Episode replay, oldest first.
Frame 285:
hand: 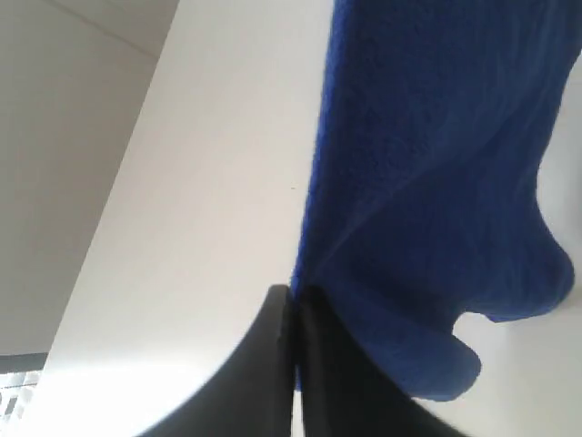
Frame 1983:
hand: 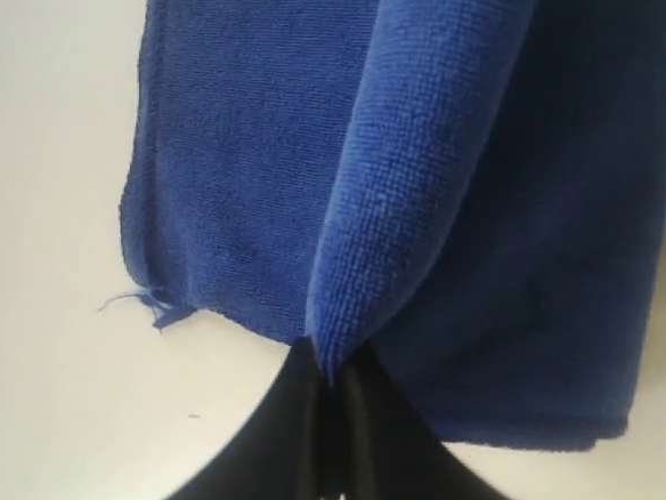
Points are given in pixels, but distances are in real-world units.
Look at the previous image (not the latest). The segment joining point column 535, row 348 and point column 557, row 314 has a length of 3cm.
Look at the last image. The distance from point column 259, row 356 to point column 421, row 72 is 15cm.
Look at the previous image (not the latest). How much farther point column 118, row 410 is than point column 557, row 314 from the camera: 26cm.
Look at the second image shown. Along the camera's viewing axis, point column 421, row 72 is 10cm out.
